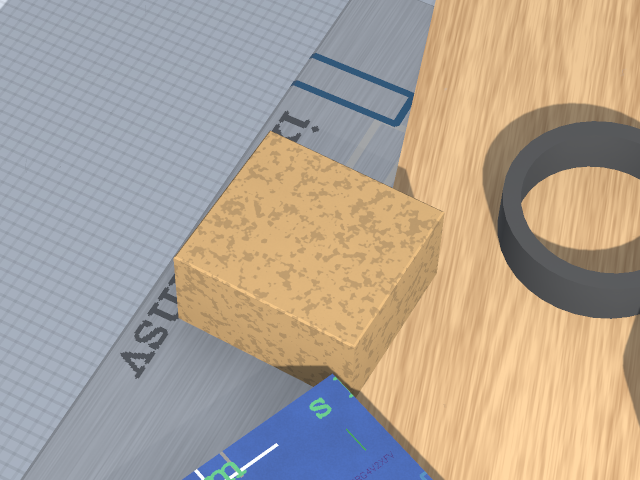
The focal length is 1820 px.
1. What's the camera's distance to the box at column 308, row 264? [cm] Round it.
76 cm
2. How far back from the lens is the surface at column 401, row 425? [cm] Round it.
77 cm
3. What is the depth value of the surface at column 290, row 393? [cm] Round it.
78 cm
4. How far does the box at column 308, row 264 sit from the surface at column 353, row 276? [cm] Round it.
2 cm
